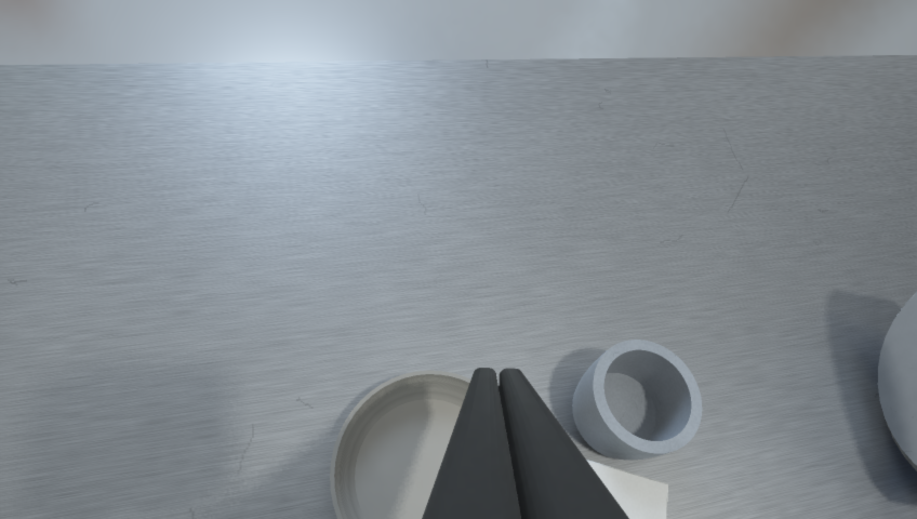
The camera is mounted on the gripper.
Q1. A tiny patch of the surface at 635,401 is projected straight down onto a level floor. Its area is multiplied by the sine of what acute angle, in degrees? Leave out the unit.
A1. 90

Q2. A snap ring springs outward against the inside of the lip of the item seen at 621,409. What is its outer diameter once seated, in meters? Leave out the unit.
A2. 0.031

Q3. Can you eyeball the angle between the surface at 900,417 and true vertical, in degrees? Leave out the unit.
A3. 0

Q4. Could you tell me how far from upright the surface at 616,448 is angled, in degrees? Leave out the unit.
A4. 2

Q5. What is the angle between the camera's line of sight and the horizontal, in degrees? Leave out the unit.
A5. 61

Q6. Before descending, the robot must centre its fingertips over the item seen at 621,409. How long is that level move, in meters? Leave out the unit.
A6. 0.061

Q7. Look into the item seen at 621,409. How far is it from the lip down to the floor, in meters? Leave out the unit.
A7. 0.023

